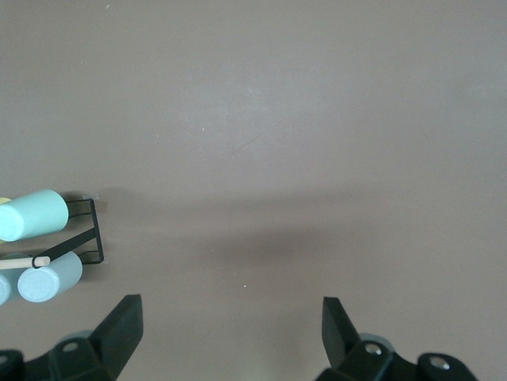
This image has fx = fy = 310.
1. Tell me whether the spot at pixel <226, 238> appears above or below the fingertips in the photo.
above
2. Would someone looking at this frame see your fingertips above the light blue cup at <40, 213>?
no
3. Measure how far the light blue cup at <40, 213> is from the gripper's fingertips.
around 44.9 centimeters
